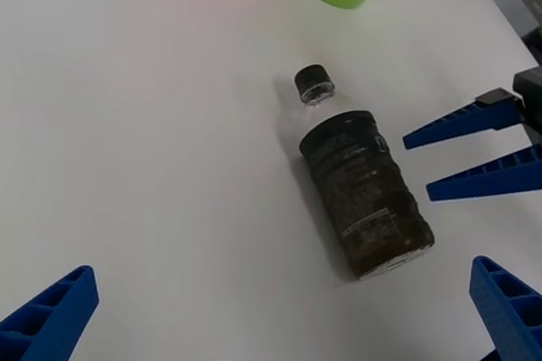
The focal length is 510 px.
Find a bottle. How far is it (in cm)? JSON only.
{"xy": [368, 203], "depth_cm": 38.1}
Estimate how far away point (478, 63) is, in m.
0.782
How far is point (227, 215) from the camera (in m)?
0.373
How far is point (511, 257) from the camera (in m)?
0.549
